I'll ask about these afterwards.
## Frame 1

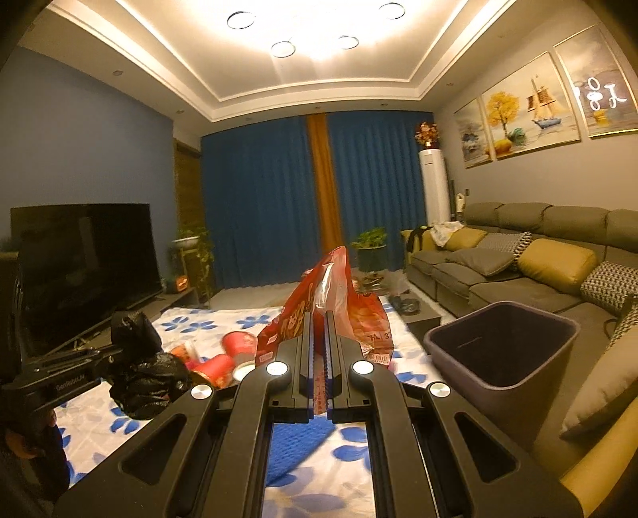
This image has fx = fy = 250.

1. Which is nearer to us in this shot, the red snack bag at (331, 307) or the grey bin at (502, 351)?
The red snack bag.
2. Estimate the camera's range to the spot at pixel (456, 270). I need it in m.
1.73 meters.
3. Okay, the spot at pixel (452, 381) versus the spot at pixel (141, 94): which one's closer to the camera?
The spot at pixel (452, 381).
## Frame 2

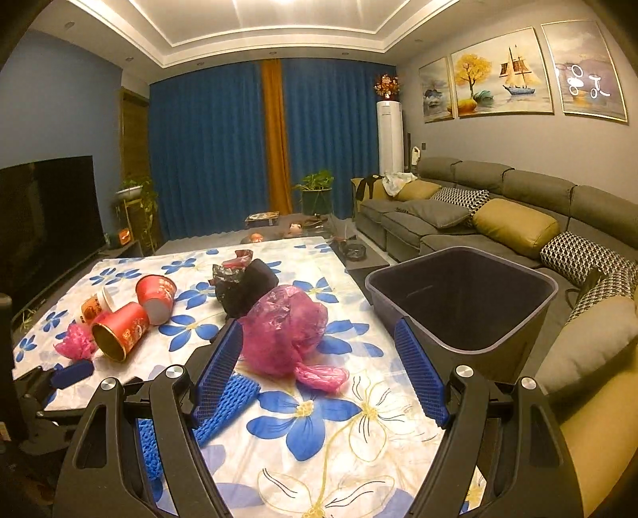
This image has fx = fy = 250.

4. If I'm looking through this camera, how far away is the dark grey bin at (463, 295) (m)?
0.41 meters.
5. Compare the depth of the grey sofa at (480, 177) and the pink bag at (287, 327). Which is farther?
The grey sofa.
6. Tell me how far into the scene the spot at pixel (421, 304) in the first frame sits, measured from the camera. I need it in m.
1.20 meters.
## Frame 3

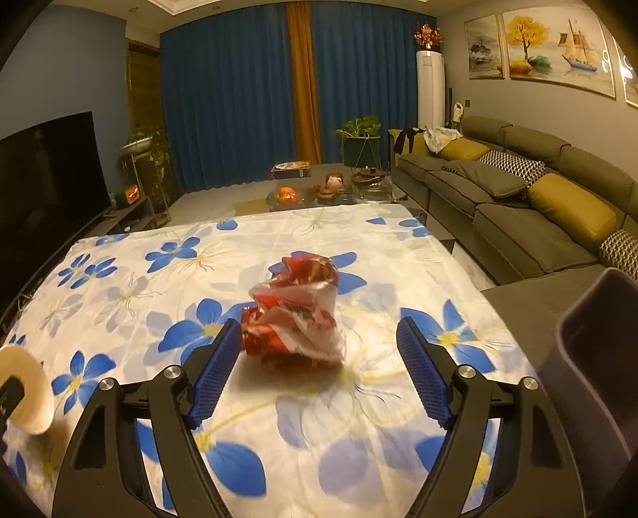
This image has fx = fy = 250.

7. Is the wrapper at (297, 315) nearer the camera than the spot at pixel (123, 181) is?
Yep.
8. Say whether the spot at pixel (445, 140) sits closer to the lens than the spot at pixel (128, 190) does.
Nope.
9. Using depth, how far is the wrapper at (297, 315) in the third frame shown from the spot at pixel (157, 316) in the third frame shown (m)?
0.18 meters.
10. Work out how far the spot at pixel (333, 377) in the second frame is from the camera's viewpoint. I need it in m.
0.22 meters.
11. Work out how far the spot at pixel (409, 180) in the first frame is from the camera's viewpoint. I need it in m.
3.27 meters.
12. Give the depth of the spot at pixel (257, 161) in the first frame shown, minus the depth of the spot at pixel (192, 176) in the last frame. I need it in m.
0.48 meters.
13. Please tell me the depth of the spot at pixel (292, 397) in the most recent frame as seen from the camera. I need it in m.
0.15 meters.
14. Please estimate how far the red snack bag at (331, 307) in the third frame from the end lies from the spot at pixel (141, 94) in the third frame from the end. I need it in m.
2.81 meters.
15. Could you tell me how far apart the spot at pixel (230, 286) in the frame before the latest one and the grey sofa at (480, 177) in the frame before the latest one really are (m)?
2.18 meters.
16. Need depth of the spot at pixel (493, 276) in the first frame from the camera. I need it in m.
1.43 meters.
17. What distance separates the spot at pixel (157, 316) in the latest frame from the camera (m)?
0.22 meters.
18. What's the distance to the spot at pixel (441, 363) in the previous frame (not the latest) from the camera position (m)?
0.08 meters.
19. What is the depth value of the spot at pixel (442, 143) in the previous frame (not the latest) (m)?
2.36 meters.
